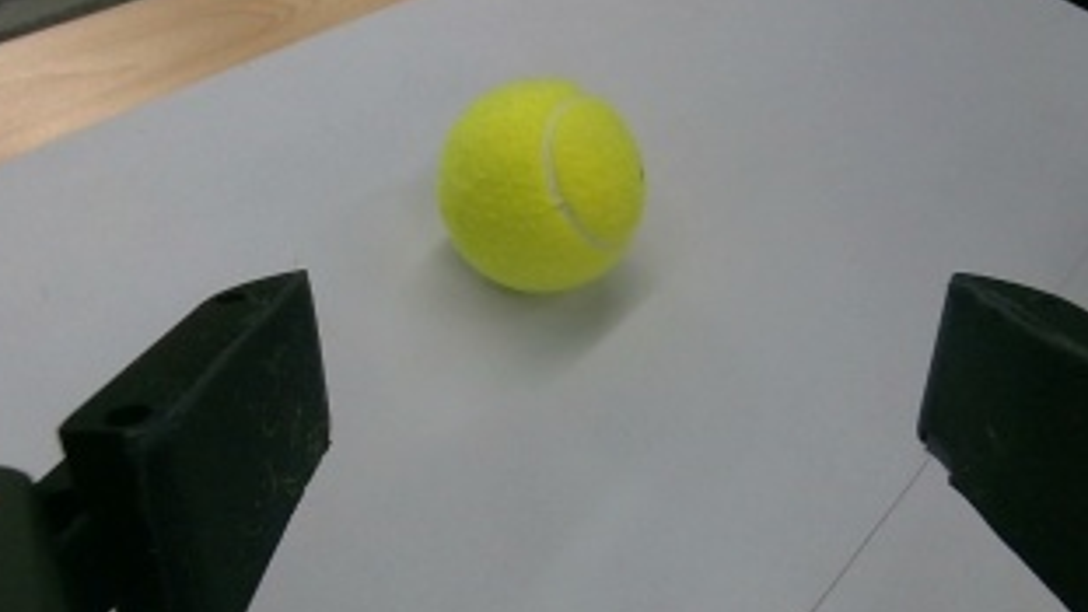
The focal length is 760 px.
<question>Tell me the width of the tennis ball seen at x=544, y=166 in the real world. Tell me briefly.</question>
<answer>roughly 2.4 in</answer>
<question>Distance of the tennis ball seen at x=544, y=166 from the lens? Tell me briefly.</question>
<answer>Somewhere near 8.4 in.</answer>
